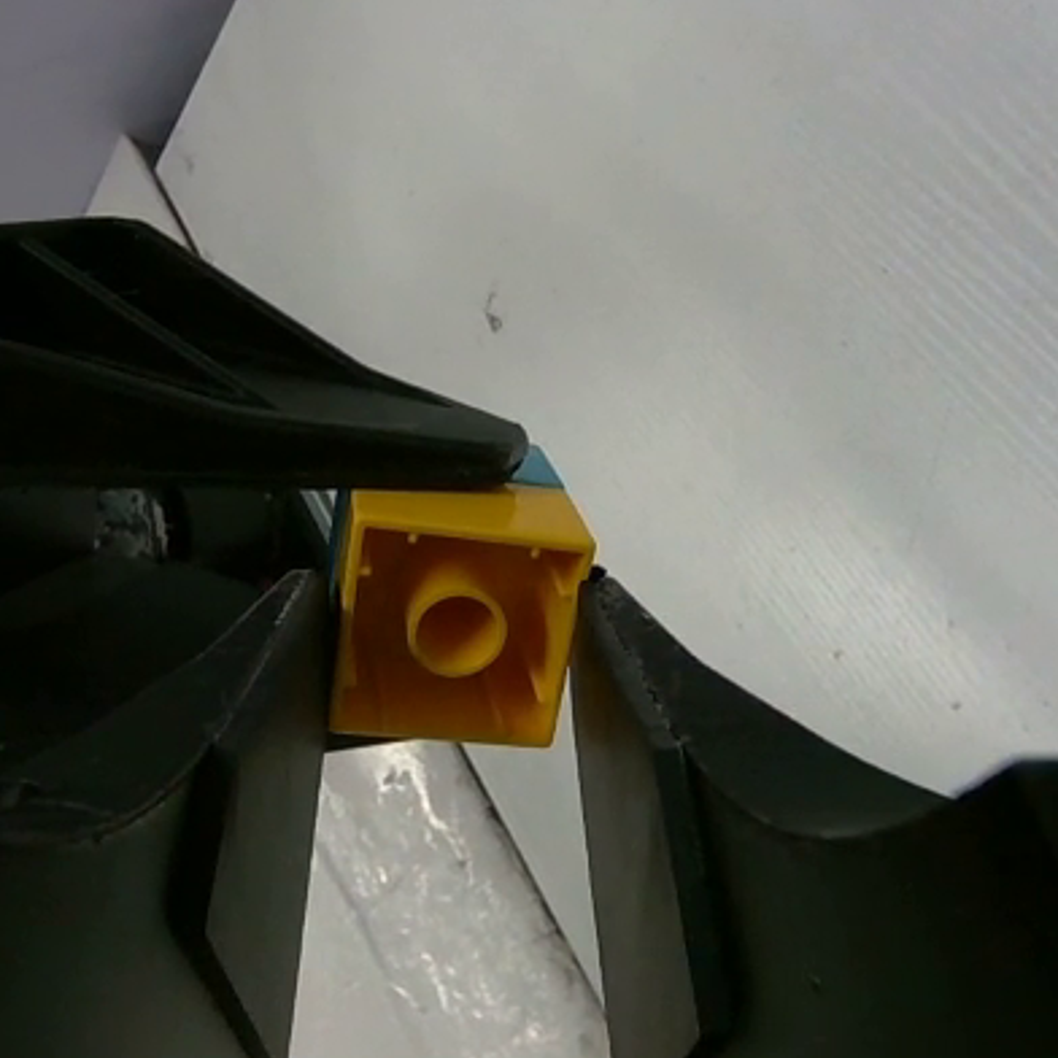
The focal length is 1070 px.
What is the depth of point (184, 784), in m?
0.076
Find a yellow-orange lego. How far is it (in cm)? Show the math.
Location: (454, 578)
Endpoints: (453, 738), (469, 493)
Size in pixels = √((469 − 453)² + (738 − 493)²) = 246 px
Physical size ≈ 3.3 cm
Depth = focal length × physical size ÷ size in pixels = 1070 × 3.3 ÷ 246 = 14.4 cm
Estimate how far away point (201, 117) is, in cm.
62.8
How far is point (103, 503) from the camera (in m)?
0.190
